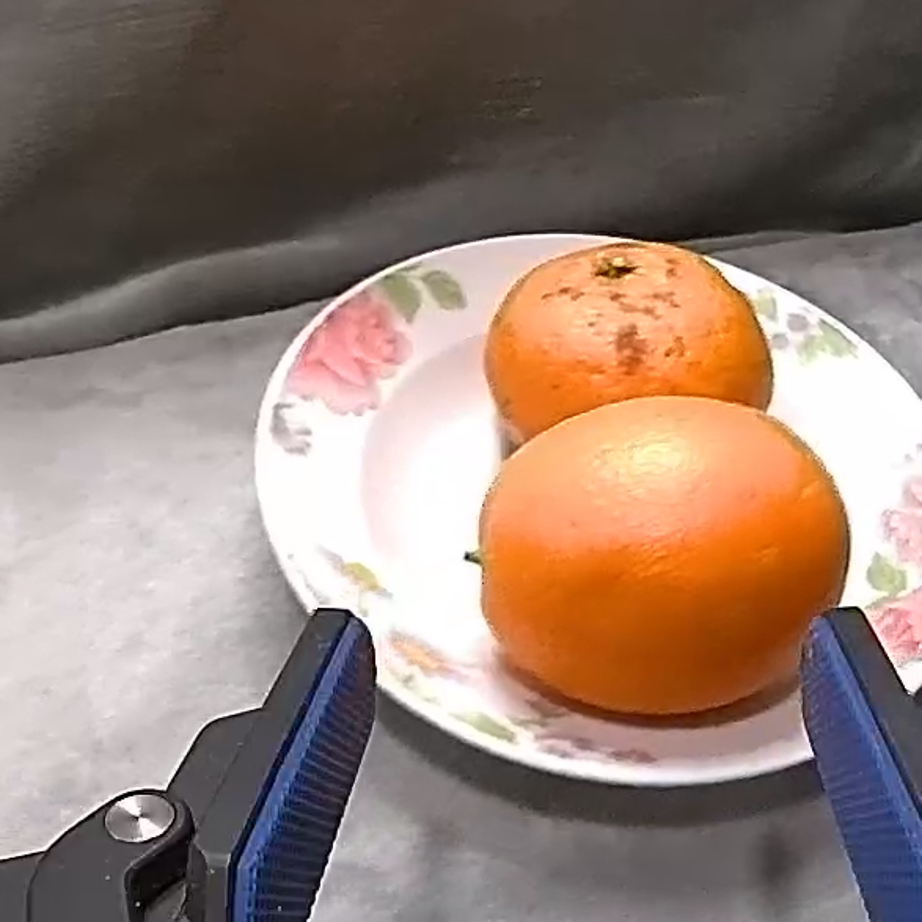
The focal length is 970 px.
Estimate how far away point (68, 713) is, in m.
0.18
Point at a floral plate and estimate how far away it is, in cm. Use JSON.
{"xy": [376, 417], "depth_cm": 24.8}
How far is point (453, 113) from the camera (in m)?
0.30
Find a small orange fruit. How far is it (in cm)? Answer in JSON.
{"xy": [665, 552], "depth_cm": 17.3}
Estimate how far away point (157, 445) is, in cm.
24.7
